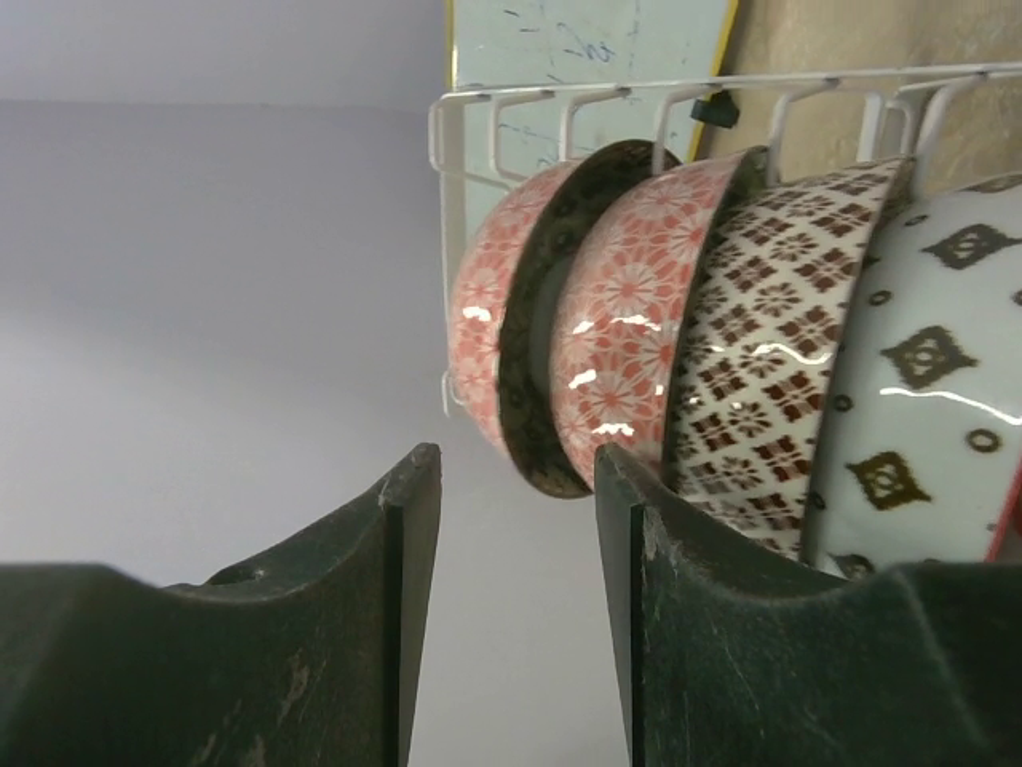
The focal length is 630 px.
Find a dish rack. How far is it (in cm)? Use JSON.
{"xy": [891, 131], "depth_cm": 27.7}
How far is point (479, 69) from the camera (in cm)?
49.9
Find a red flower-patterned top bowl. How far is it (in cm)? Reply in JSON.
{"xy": [636, 262], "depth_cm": 14.6}
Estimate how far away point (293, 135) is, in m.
0.640
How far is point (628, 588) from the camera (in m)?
0.103
